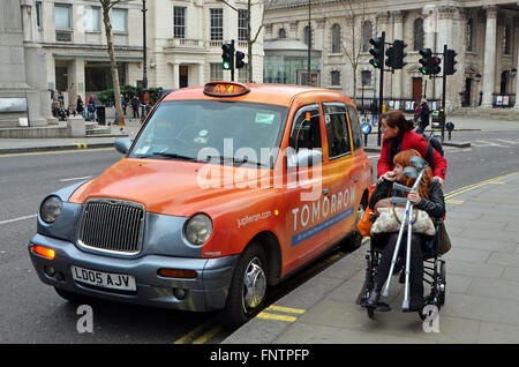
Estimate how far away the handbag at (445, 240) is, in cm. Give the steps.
Edge pixels: (442, 221), (442, 255)
Real size: about 27.8 cm
Apparent size = 255 - 221 = 34 px
Focal length: about 620 px
Distance = focal length * real size / apparent size = 620 * 27.8 / 34 = 506.9 cm
